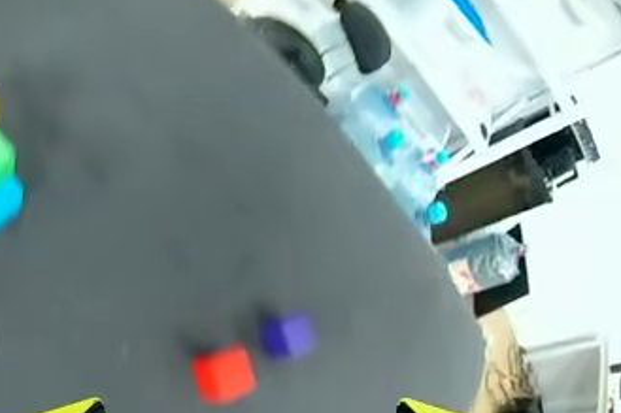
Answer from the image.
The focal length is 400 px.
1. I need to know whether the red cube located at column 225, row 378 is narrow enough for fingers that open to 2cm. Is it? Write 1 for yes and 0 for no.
0
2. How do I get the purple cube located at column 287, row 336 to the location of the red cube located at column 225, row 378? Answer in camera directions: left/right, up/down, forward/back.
Left: 4.7cm, down: 2.3cm, back: 4.2cm
